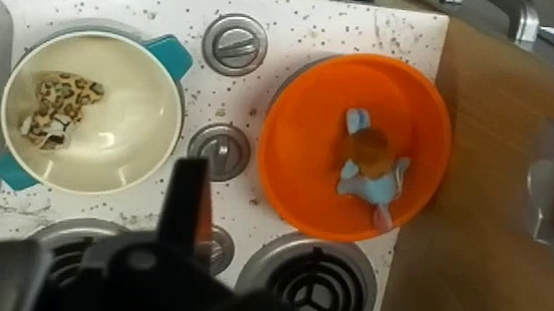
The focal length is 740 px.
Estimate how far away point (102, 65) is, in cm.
54.0
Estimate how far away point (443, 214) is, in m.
0.594
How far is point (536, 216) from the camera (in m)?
0.446
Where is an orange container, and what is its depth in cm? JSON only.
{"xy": [293, 156], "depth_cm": 61.2}
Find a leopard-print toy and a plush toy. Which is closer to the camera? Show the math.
Leopard-print toy: at (61, 110), depth ≈ 54.0 cm
Plush toy: at (371, 165), depth ≈ 60.7 cm
Depths: 54.0 < 60.7
Closer: leopard-print toy
